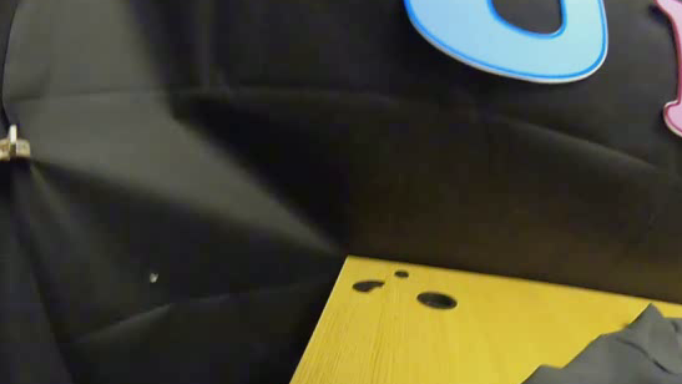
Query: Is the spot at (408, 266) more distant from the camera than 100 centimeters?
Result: nope
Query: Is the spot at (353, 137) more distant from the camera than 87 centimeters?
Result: nope
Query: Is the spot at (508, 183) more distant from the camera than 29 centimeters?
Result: yep
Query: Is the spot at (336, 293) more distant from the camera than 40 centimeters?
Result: yep
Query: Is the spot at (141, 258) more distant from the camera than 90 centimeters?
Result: nope
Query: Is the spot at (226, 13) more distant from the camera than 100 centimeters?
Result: nope
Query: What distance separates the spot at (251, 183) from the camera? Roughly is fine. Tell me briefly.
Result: 57 centimeters or so.
